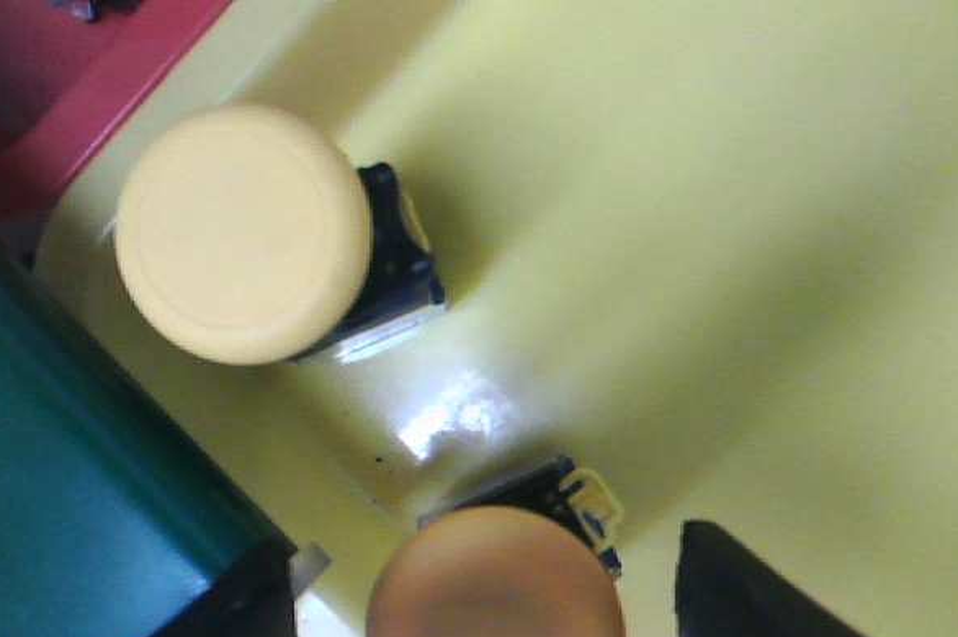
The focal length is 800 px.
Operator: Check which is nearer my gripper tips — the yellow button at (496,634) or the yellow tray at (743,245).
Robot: The yellow button is nearest.
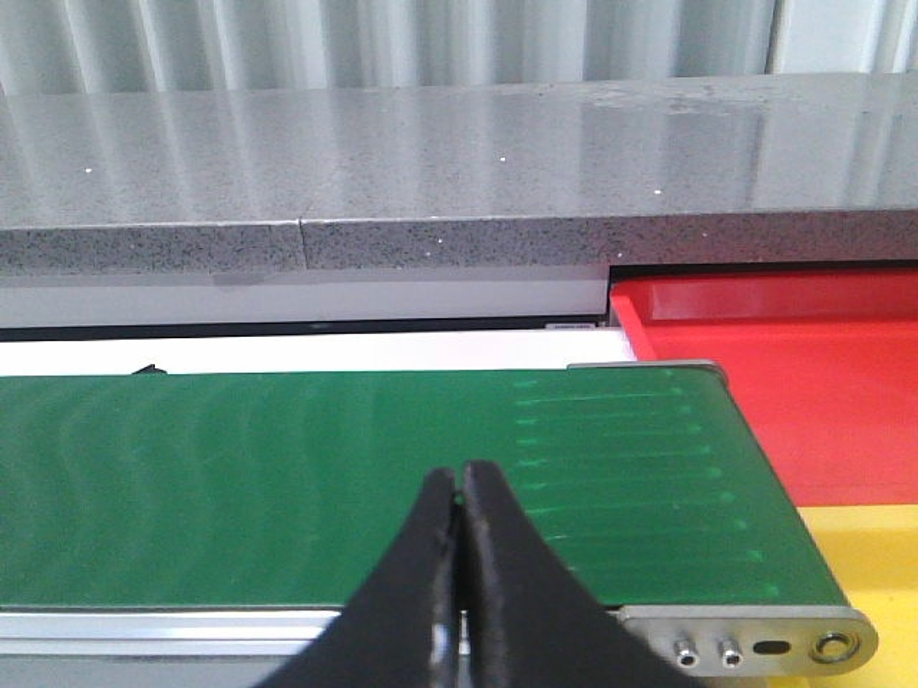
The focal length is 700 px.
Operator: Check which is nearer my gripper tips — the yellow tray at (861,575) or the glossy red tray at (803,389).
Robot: The yellow tray is nearest.
